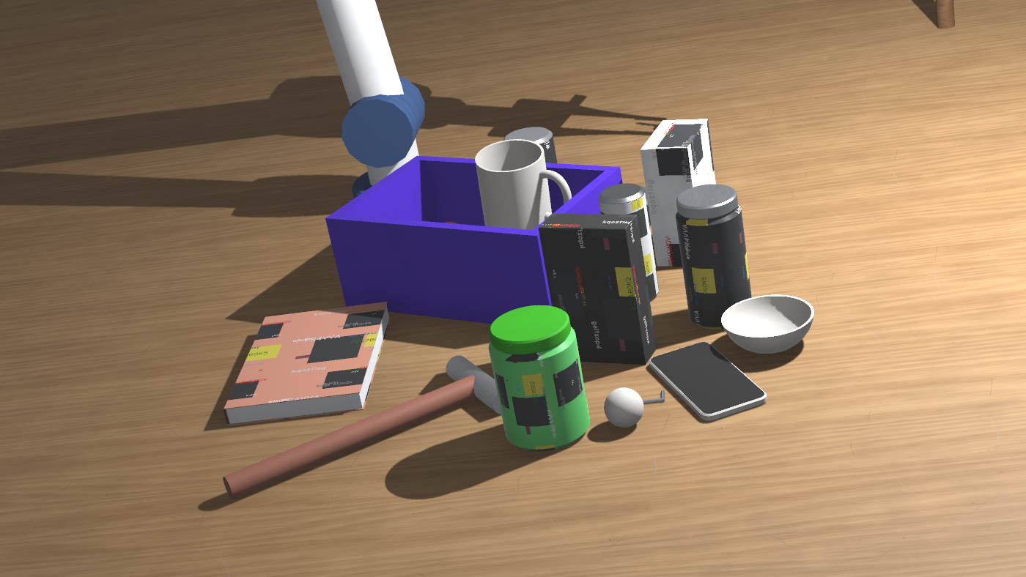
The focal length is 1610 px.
Guess how far the phone located at (x=707, y=381) is from the lens. Round it. Use a full sentence.
Answer:
The phone located at (x=707, y=381) appears at a camera distance of 165 centimeters.
Estimate depth: the mug located at (x=516, y=184). Round it. Use a full sentence.
Answer:
The mug located at (x=516, y=184) appears at a camera distance of 187 centimeters.
Measure the straight-line distance from the hammer located at (x=369, y=428) to the box located at (x=671, y=174). Round it. Use a full sentence.
Answer:
The distance separating the hammer located at (x=369, y=428) and the box located at (x=671, y=174) is roughly 49 centimeters.
At what distance from the camera does the hammer located at (x=369, y=428) appear? Round it. Use a full sentence.
Answer:
From the lens, the hammer located at (x=369, y=428) is about 166 centimeters away.
